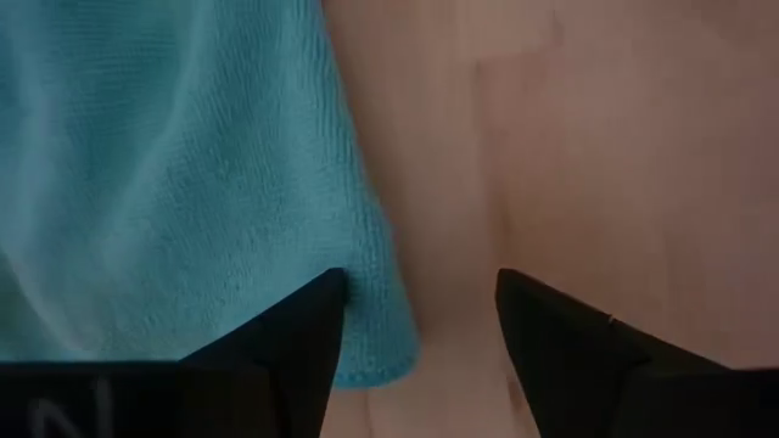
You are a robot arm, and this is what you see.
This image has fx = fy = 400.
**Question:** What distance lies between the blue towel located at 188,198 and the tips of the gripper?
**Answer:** I estimate 83 millimetres.

